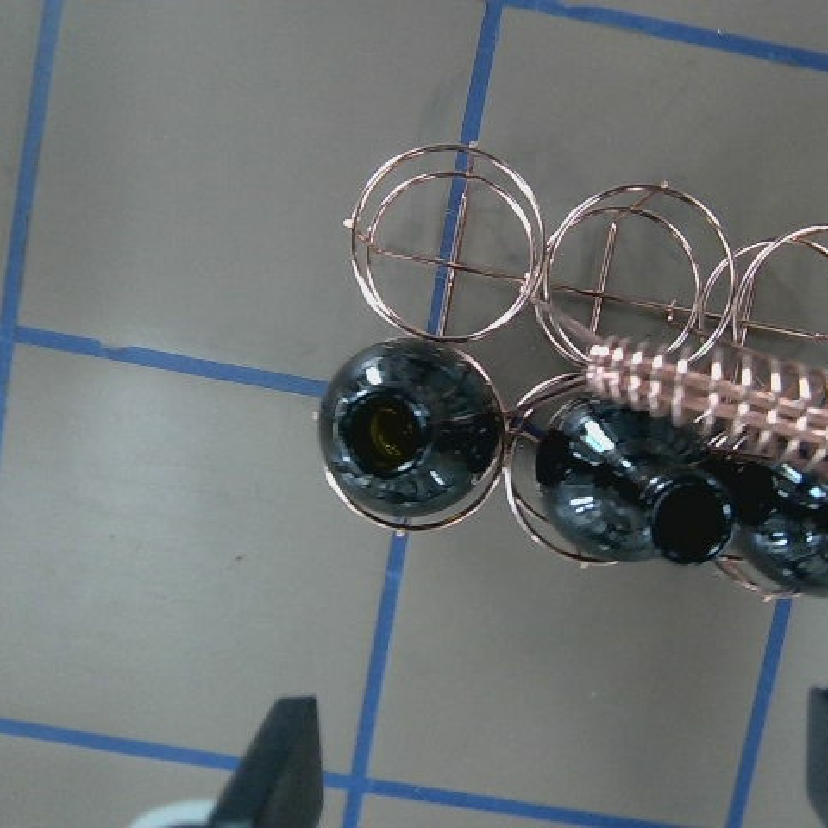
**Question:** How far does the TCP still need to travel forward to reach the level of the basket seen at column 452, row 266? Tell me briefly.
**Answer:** 31.7 cm along the approach axis.

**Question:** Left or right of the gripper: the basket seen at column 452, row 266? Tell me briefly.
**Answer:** From what I can see, left.

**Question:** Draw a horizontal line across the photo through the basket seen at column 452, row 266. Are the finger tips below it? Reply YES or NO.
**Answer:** YES.

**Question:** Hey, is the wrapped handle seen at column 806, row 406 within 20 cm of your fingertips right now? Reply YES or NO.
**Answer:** YES.

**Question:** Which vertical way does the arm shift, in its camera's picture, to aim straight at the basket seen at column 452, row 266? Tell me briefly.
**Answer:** Camera frame says up.

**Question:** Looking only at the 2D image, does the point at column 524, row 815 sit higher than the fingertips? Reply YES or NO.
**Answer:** NO.

